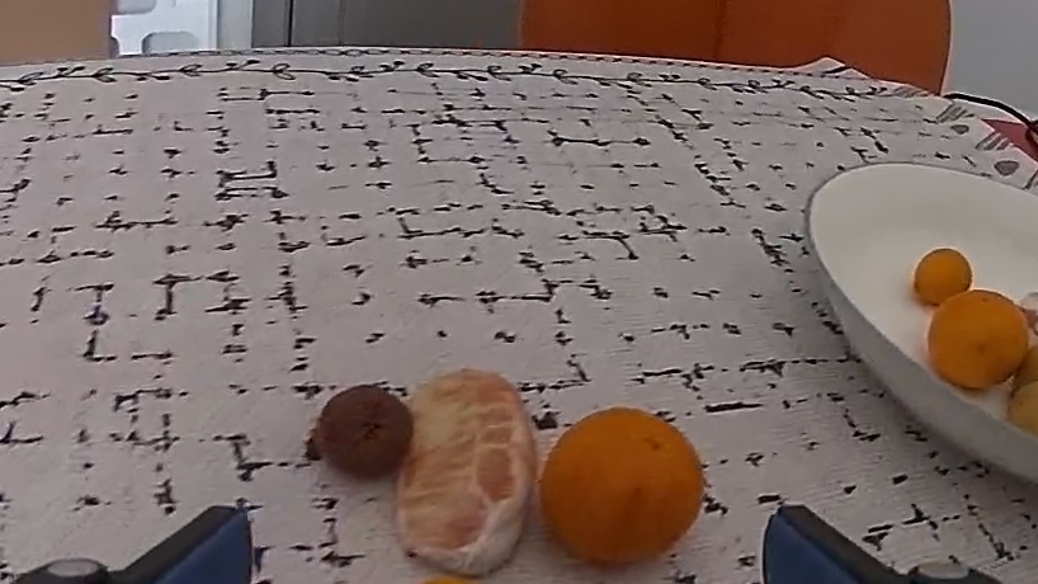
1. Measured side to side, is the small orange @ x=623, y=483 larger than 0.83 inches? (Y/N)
Y.
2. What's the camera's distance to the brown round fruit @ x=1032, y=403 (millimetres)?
291 millimetres.
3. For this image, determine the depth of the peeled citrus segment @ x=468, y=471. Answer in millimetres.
245 millimetres.
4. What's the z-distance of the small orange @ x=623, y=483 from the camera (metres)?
0.232 metres.
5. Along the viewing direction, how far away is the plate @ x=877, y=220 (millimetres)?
383 millimetres.
